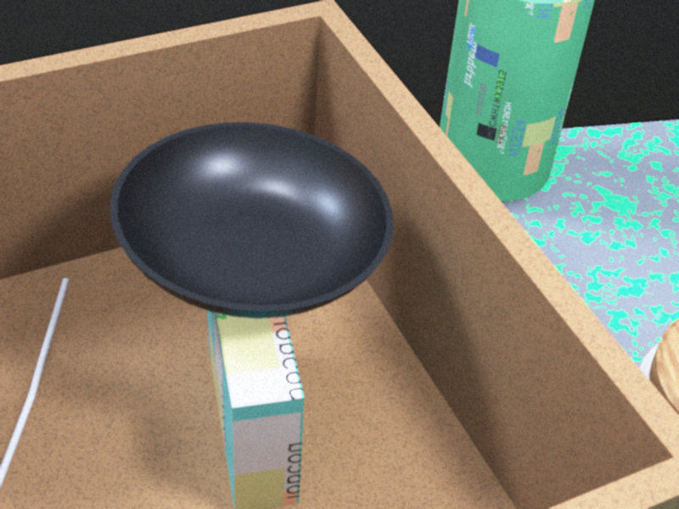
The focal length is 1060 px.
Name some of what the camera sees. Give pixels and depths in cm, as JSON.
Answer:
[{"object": "box", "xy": [258, 408], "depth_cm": 40.2}, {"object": "bowl", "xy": [251, 219], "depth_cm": 46.5}]

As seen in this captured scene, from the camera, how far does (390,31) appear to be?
1.017 m

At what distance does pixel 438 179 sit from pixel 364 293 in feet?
0.386

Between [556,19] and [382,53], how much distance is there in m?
0.526

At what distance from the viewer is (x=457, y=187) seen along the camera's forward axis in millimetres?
431

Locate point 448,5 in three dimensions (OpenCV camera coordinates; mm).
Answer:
(103, -236, 1008)

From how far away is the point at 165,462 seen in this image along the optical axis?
467mm

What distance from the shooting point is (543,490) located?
1.417ft

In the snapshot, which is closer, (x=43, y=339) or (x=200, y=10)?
(x=43, y=339)

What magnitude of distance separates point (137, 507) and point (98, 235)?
15.7 cm

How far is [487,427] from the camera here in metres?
0.465

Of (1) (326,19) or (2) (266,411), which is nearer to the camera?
(2) (266,411)

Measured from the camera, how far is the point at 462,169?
438mm

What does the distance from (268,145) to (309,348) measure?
104 mm

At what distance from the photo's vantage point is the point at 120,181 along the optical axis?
438 millimetres

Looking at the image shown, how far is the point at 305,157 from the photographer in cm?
47.7

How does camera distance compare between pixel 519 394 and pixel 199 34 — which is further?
pixel 199 34

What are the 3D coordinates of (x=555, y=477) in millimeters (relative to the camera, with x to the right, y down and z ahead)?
(85, 88, 419)
